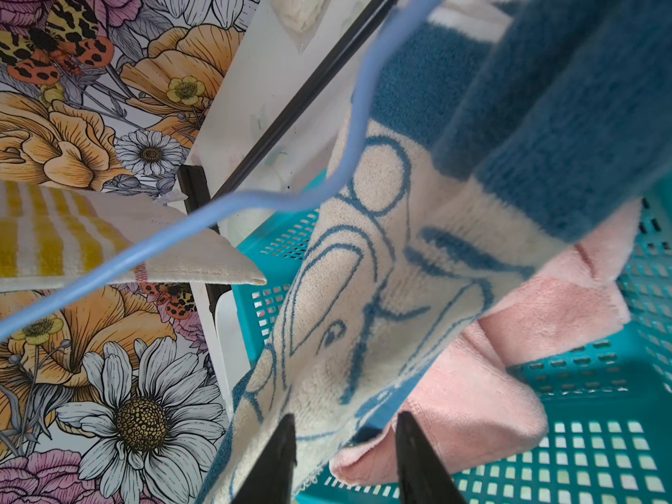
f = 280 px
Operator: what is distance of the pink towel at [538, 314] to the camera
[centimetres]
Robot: 19.8
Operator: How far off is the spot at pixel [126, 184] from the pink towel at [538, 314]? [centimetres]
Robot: 78.4
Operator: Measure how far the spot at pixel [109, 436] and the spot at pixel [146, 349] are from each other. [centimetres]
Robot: 15.5
